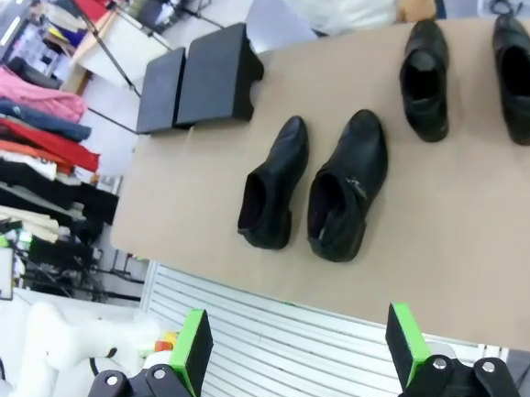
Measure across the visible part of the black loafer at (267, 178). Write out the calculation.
Actual size ≈ 8.4 cm
Opposite edges: (249, 175), (295, 185)
Size in the image = √((295 − 249)² + (185 − 175)²) = 47 px
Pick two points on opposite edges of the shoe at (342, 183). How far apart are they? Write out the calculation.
Actual size ≈ 9.9 cm
Opposite edges: (317, 174), (375, 195)
Size in the image = √((375 − 317)² + (195 − 174)²) = 62 px
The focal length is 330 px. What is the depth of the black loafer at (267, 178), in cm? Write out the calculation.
Depth = focal length × actual size ÷ size in the image = 330 × 8.4 ÷ 47 = 59.0 cm
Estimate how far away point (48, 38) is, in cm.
341.1
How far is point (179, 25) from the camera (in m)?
3.254
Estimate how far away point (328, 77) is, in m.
0.664
